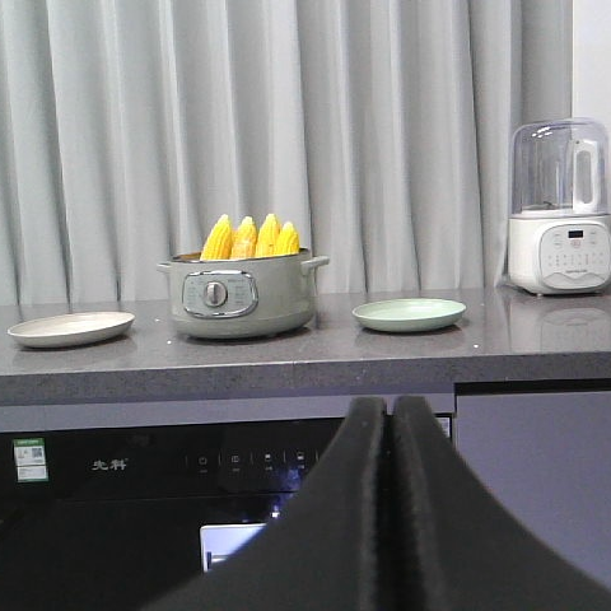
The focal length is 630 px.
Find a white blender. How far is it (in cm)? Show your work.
Location: (561, 248)
Opposite edges: (560, 120), (560, 293)
Span in pixels = 293 - 120 = 173 px
Physical span ≈ 35.5 cm
Depth = focal length * physical span / span in pixels = 630 * 35.5 / 173 = 129.3 cm
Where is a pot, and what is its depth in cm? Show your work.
Location: (236, 298)
Opposite edges: (169, 297), (314, 291)
Span in pixels = sqrt((314 - 169)^2 + (297 - 291)^2) = 145 px
Physical span ≈ 23.4 cm
Depth = focal length * physical span / span in pixels = 630 * 23.4 / 145 = 101.7 cm
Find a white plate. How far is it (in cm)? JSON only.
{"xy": [115, 323], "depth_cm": 108.7}
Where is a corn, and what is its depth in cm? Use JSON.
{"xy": [219, 241], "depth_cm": 114.1}
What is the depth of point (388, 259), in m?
1.516
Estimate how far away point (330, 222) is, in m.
1.507
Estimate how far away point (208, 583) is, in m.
0.063
